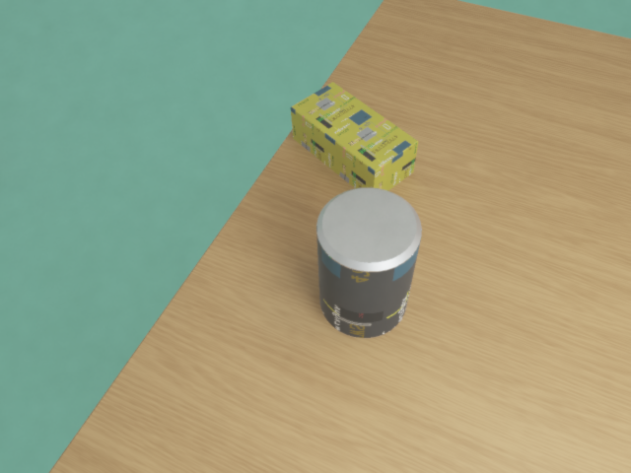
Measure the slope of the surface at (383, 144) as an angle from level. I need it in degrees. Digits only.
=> 0
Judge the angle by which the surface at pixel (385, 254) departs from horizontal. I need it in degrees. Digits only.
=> 0
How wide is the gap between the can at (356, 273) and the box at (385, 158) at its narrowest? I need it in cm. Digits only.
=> 7
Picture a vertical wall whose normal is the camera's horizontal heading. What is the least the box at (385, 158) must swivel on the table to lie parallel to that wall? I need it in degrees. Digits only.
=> 49
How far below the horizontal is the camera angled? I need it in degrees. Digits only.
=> 54
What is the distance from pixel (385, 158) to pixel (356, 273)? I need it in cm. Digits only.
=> 17
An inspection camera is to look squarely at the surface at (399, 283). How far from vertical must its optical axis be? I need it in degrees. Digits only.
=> 90
